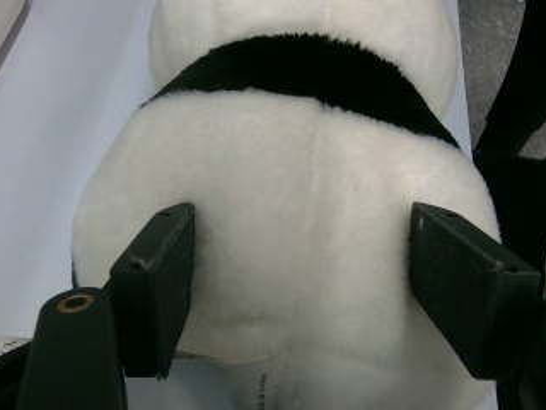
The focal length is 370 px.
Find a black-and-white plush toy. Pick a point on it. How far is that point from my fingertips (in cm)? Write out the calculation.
Where the fingertips would meet: pixel (303, 229), depth ≈ 11.4 cm
Black-and-white plush toy: pixel (287, 134), depth ≈ 10.5 cm
Ahead = object depth − fingertip depth = 10.5 − 11.4 = -0.9 cm
Right of the fingertips ≈ -0.5 cm
Down from the fingertips ≈ -2.8 cm
Distance = √(ahead² + right² + down²) = √((-0.9)² + (-0.5)² + (-2.8)²) = 3.0 cm
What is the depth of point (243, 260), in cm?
9.7
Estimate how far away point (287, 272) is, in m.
0.10
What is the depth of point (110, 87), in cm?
24.8
